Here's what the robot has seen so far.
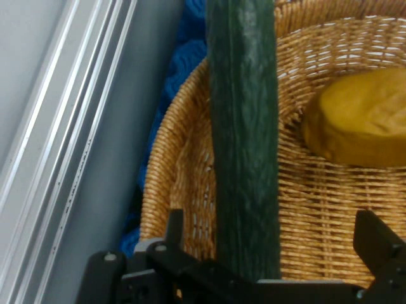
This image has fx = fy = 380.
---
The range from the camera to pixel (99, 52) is 461 mm.
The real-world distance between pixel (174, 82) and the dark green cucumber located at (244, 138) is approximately 398 mm.
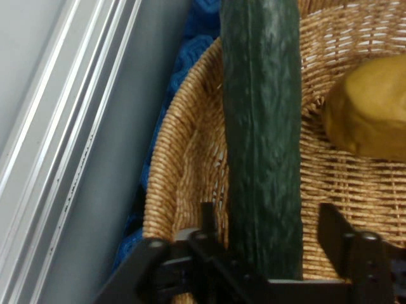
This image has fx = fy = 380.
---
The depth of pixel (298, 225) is 185 mm.
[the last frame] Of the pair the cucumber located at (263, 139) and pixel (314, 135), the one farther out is pixel (314, 135).
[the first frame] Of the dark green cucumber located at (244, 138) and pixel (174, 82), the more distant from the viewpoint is pixel (174, 82).
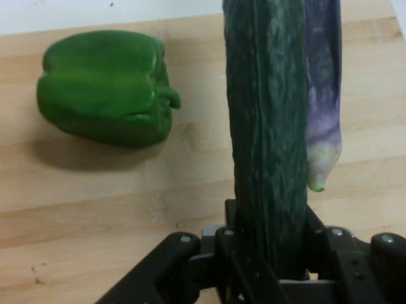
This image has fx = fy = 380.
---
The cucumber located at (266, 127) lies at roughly 135 mm from the camera.
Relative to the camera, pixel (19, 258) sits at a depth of 238 mm.
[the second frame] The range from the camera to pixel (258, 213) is 180 mm.
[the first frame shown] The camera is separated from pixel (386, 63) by 276 mm.
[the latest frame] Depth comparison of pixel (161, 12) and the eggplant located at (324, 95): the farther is pixel (161, 12).
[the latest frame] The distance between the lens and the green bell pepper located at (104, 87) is 221 mm.
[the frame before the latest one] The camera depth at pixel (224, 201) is 240 mm.
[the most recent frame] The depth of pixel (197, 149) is 265 mm.
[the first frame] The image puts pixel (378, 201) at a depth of 264 mm.
